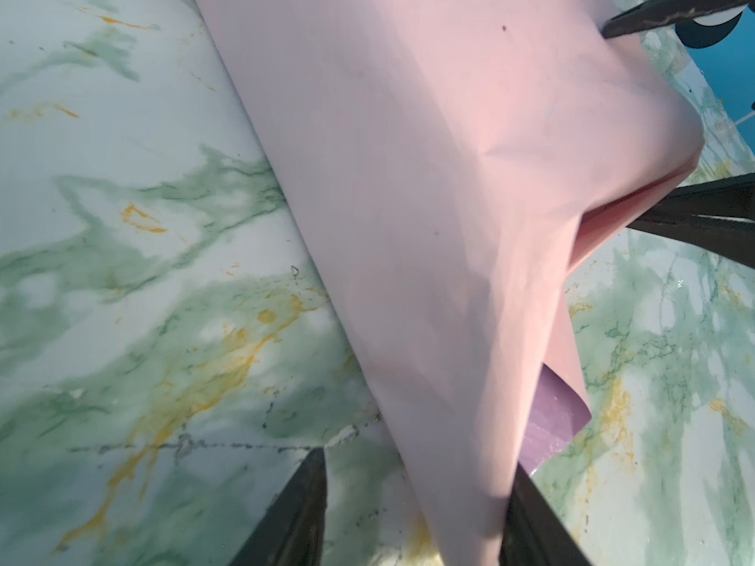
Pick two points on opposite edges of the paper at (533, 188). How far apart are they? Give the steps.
Physical size ~ 14.2 cm
Edge pixels: (323, 281), (697, 117)
Size in the image = sqrt((697 - 323)**2 + (281 - 117)**2) = 408 px
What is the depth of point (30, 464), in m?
0.082
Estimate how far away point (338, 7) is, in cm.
8.6
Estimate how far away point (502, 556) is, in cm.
8.1
